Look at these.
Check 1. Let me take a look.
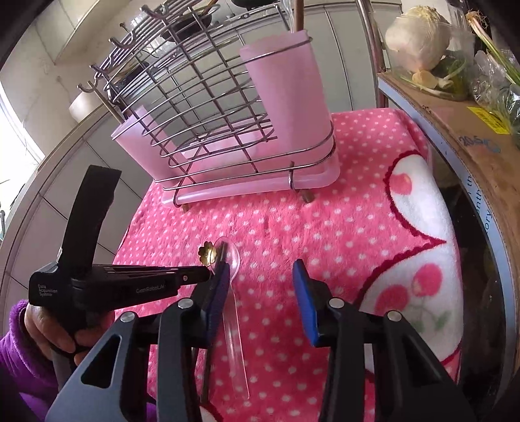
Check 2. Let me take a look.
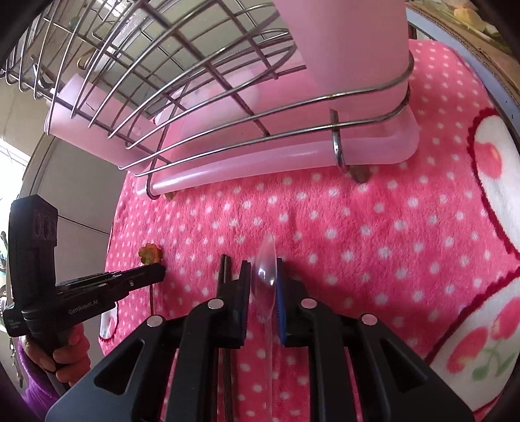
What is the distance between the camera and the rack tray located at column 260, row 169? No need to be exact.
12 cm
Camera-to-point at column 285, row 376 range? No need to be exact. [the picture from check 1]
13 cm
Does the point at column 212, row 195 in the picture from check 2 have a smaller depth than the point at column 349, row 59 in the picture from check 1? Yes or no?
Yes
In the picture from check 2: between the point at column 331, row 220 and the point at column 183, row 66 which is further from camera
The point at column 183, row 66
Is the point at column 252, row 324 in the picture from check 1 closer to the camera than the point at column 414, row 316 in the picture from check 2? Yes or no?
No
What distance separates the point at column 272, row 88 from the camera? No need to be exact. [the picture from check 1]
14 cm
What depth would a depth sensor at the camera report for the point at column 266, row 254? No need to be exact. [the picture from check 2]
12 cm
